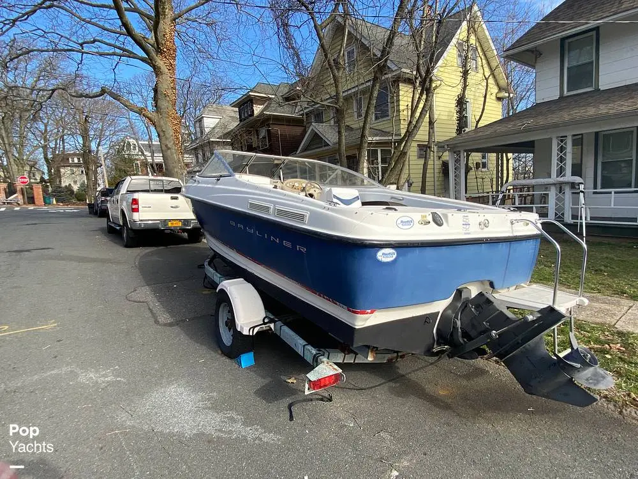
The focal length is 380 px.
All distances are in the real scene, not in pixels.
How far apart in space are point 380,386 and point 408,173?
15477 mm

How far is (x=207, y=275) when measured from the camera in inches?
211

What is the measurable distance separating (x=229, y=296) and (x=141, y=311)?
210cm

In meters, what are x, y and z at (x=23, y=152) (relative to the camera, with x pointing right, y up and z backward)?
(-32.06, 9.46, -41.41)

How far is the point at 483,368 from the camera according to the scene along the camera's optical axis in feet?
11.6

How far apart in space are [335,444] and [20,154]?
5106 centimetres

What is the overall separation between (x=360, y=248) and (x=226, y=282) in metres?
1.86

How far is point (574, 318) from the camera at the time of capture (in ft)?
14.6

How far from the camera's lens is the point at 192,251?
9.02 meters

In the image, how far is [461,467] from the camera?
2.29 meters

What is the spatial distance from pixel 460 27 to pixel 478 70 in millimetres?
4496

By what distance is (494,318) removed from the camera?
265 centimetres

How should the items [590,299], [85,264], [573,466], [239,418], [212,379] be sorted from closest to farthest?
[573,466] < [239,418] < [212,379] < [590,299] < [85,264]

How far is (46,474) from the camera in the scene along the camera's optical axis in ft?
7.32

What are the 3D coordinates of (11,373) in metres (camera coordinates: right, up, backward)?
(-2.74, -1.20, -3.40)

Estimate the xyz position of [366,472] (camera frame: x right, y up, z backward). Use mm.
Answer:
(283, -1384, -2268)

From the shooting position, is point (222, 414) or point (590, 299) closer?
point (222, 414)

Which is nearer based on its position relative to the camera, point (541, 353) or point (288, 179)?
point (541, 353)

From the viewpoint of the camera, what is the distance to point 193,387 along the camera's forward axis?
3.21 meters

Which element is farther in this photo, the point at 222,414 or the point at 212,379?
the point at 212,379

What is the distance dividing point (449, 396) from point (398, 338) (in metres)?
0.83

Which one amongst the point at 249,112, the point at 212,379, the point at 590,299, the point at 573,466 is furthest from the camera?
the point at 249,112

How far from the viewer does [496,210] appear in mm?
3330
